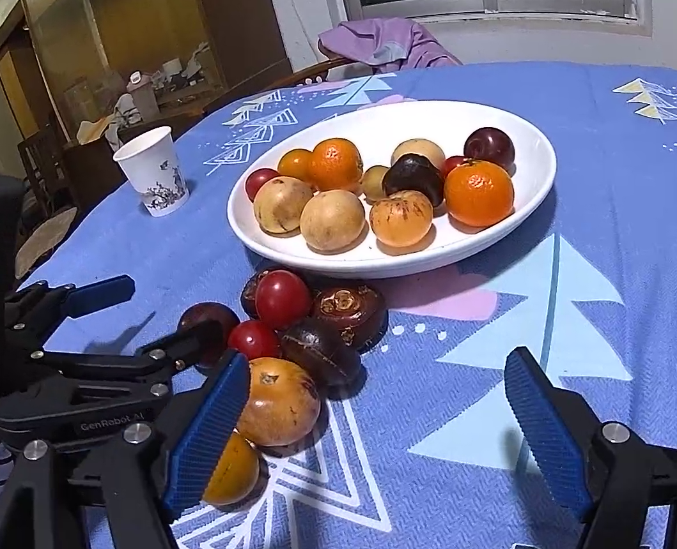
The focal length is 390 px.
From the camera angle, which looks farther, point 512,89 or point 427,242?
point 512,89

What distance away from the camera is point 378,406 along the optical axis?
18.3 cm

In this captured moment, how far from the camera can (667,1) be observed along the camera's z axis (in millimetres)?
696

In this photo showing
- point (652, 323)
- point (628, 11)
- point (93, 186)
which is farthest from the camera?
point (93, 186)

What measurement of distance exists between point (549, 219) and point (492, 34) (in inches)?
47.73

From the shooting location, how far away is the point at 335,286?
0.730 feet

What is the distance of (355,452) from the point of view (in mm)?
168

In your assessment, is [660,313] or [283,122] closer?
[660,313]

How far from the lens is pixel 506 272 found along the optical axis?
0.728ft

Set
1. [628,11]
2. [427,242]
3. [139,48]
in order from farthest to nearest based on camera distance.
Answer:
[139,48], [628,11], [427,242]

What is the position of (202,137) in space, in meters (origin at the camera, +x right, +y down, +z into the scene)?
(-0.224, -0.216, 0.584)

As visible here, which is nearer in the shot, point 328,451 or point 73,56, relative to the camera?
point 328,451

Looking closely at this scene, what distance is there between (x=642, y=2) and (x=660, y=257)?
1.350 meters

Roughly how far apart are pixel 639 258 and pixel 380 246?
173mm

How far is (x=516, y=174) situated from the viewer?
275mm

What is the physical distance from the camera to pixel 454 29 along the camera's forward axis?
1.140 meters

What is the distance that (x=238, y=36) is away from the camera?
115.1 centimetres

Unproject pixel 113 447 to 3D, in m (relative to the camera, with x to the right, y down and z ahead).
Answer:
(-0.050, 0.039, 0.071)

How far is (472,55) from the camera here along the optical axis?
1.173 metres

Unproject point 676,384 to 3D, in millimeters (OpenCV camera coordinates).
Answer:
(161, 58, 133)

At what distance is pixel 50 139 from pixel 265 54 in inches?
44.64

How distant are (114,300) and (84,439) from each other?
14.0 cm

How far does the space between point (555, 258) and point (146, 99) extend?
4.633ft
